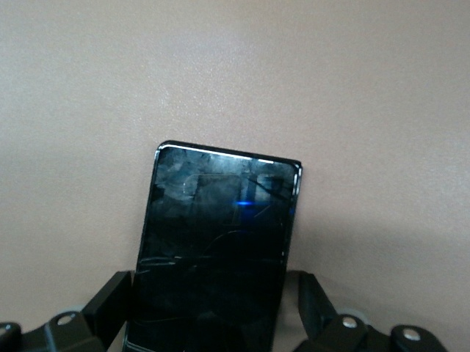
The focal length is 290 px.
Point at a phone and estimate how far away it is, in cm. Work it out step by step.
Position in the image: (213, 259)
Opposite edges: (141, 244), (285, 268)
Size in pixels = √((285 - 141)² + (268 - 244)²) = 146 px
Physical size ≈ 7.1 cm
Distance from the camera = focal length · physical size / size in pixels = 290 · 7.1 / 146 = 14.1 cm
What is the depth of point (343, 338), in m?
0.096
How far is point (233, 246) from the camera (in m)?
0.137
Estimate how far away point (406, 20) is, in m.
0.143
